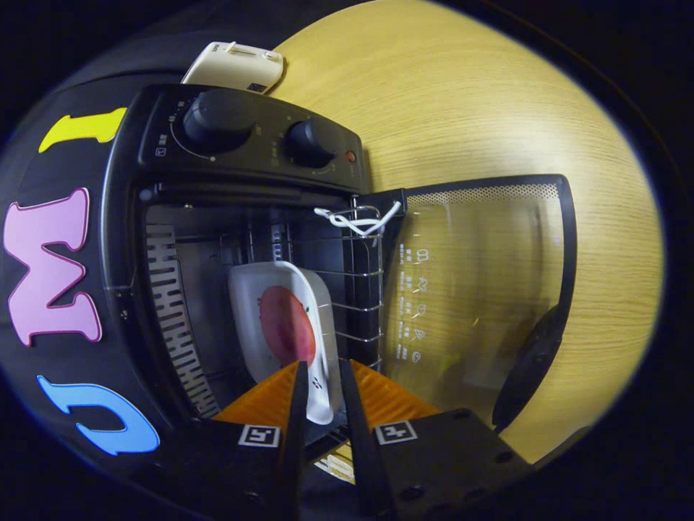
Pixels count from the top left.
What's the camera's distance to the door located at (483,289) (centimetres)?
15.7 cm

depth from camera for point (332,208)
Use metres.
0.166 m

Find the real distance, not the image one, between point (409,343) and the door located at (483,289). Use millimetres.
87 mm

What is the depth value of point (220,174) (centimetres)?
9.1 cm

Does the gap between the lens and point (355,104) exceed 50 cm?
No

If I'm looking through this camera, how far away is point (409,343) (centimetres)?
19.9 cm

